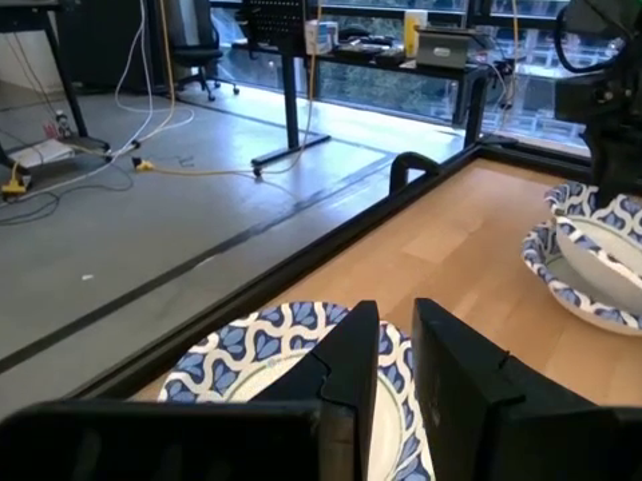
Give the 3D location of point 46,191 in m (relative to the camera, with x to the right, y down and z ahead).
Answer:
(-1.629, -0.290, 2.703)

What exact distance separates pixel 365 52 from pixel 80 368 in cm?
179.0

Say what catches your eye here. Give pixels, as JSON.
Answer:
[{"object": "tilted bowl", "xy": [621, 247]}]

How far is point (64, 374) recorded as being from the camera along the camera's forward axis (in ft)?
4.836

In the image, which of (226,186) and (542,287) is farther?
(226,186)

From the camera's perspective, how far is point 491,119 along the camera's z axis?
299.8cm

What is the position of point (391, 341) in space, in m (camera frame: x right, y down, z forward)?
(0.053, 0.075, 0.319)

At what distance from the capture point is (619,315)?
333 mm

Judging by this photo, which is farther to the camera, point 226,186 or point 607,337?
point 226,186

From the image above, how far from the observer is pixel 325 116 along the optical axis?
3989 millimetres

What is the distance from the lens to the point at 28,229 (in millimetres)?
2327

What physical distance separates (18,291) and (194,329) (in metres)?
1.892

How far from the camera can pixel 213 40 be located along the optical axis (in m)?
4.278

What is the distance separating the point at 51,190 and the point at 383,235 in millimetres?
2787

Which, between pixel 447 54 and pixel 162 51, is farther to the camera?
pixel 162 51

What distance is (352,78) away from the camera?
12.597 ft

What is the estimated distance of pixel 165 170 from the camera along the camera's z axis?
9.729 ft

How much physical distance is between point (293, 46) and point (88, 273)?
1513 millimetres
